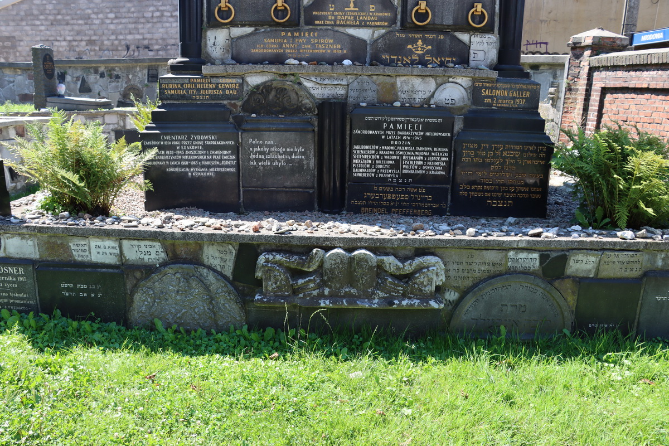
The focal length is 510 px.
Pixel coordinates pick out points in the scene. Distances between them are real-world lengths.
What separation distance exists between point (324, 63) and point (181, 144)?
5.14 ft

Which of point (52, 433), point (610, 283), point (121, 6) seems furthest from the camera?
point (121, 6)

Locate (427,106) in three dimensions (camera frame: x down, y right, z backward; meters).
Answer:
(-1.11, 0.88, -4.80)

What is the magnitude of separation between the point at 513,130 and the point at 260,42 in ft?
8.37

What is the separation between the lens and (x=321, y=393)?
9.93 feet

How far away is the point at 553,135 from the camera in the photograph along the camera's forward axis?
32.8 ft

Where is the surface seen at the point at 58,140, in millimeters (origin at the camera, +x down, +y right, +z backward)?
(-658, -2210, -4055)

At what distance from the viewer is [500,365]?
3.41 m

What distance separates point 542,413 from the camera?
2.91 metres

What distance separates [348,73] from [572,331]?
292 cm

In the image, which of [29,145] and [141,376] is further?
[29,145]

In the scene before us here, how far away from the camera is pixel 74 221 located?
396 centimetres

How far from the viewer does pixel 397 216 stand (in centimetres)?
477

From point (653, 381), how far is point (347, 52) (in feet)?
12.1

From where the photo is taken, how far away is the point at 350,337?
3754 mm

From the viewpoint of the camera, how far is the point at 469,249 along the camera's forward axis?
3.71m

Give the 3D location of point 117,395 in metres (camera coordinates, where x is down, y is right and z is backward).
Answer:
(1.01, -1.27, -2.95)

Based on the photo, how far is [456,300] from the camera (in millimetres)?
3785

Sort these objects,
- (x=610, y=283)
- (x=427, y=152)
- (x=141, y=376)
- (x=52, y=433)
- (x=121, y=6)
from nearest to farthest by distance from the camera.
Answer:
(x=52, y=433) → (x=141, y=376) → (x=610, y=283) → (x=427, y=152) → (x=121, y=6)

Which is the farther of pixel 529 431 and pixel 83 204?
pixel 83 204

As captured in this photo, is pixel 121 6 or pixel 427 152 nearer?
pixel 427 152

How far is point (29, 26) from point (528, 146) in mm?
25961

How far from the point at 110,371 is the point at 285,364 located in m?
1.09
